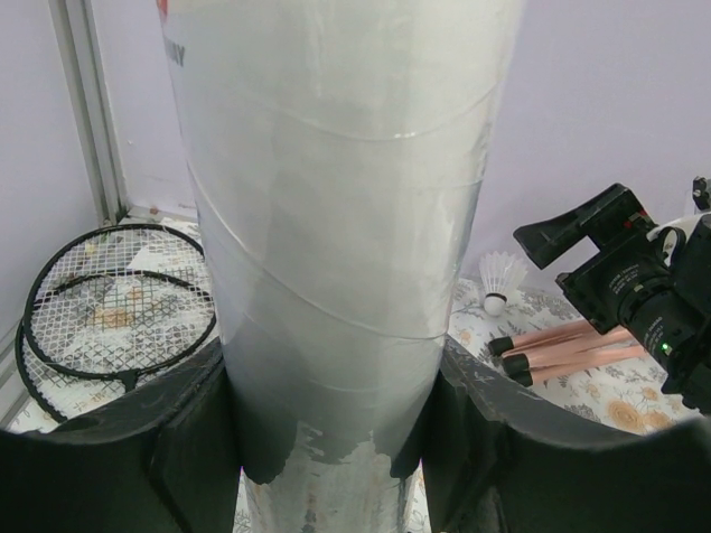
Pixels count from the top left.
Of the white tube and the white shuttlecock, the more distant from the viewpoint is the white shuttlecock.
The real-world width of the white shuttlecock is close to 53 mm.
